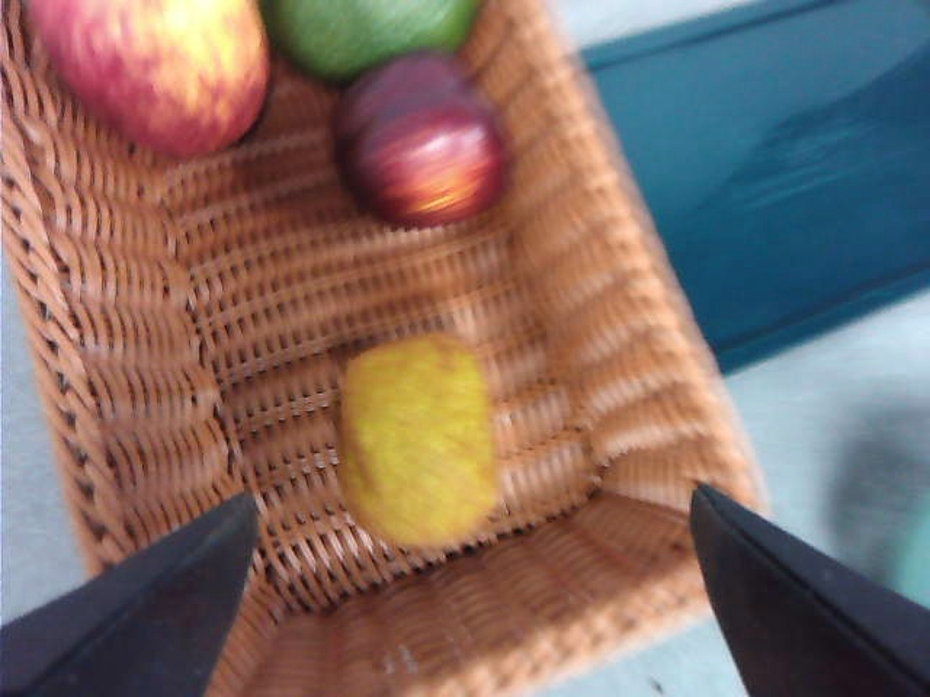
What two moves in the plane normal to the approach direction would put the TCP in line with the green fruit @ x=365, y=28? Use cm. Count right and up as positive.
-4.1, 9.6
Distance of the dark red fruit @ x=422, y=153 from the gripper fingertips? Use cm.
14.3
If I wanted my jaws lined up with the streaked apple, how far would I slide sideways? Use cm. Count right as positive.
-10.7
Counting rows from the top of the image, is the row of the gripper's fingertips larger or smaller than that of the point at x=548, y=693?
smaller
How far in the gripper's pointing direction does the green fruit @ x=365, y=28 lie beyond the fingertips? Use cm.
16.0
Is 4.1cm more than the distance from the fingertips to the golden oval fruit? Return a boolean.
false
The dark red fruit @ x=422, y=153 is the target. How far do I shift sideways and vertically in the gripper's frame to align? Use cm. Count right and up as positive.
-2.0, 5.5
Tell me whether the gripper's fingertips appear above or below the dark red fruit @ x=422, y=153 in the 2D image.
below
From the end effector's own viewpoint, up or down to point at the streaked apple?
up
